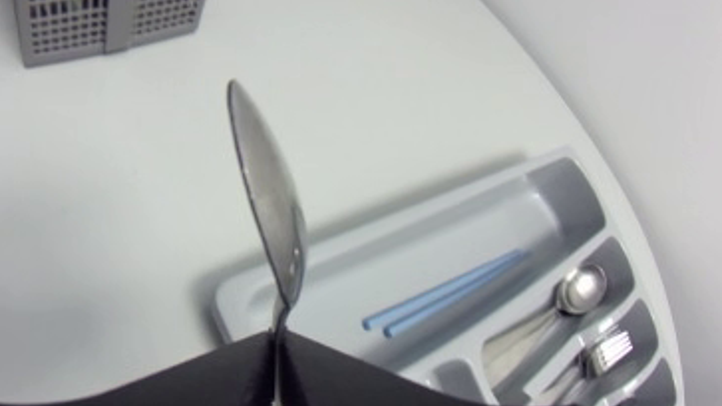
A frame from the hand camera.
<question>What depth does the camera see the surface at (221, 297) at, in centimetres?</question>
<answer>21.6 centimetres</answer>
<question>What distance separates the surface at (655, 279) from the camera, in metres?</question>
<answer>0.512 metres</answer>
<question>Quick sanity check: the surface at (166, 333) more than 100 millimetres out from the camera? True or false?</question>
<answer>True</answer>
